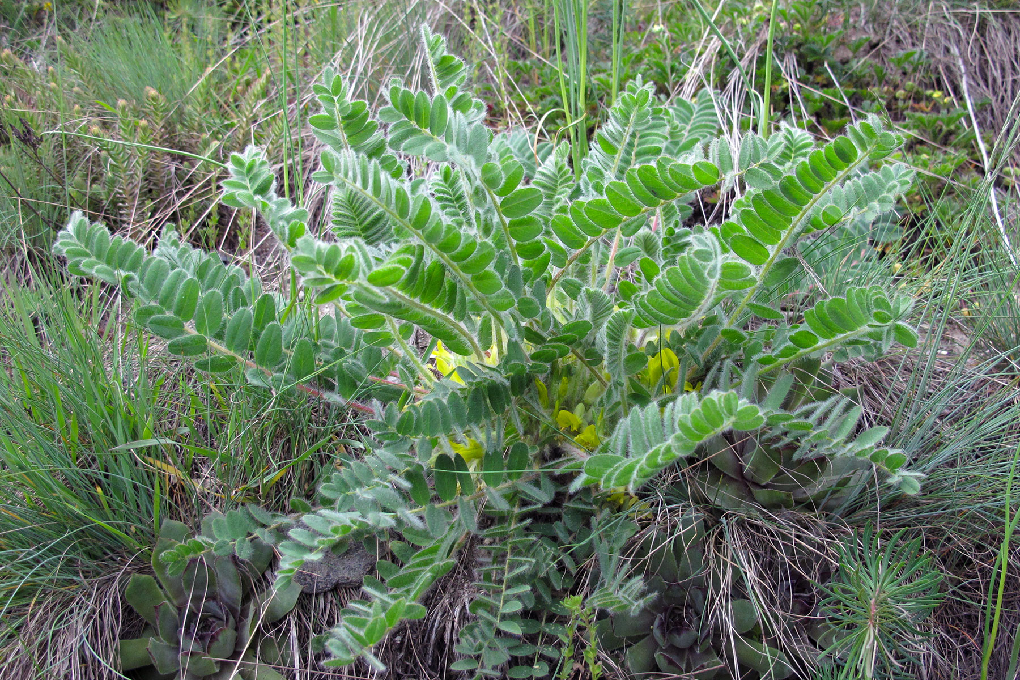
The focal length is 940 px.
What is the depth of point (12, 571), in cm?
46.2
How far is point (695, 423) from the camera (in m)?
0.364
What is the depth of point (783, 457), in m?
0.470
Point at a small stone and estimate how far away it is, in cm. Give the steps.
Location: (335, 570)
Opposite edges: (294, 581), (374, 559)
Size in the image = √((374 - 294)² + (581 - 559)²) = 83 px
True size ≈ 4.3 cm
Distance from the camera = focal length · true size / size in the image = 940 · 4.3 / 83 = 48.7 cm
